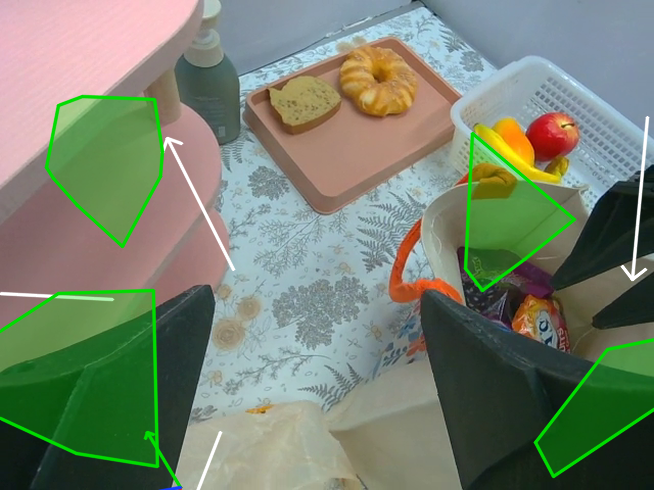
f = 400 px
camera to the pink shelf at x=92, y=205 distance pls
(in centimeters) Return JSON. {"value_cm": 32.7}
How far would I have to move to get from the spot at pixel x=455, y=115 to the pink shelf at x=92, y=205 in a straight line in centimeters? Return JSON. {"value_cm": 48.3}
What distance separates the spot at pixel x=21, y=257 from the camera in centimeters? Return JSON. {"value_cm": 29.9}
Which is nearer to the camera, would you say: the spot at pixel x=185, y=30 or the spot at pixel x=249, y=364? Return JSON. {"value": "spot at pixel x=185, y=30"}
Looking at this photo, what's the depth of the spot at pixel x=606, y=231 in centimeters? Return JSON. {"value_cm": 27.0}
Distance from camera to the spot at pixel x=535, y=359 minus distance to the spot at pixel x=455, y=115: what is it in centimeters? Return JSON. {"value_cm": -49.4}
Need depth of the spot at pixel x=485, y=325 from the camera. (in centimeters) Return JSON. {"value_cm": 10.4}
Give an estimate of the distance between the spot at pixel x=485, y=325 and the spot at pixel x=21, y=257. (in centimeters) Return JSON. {"value_cm": 33.2}
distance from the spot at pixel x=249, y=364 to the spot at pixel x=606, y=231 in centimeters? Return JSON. {"value_cm": 38.0}
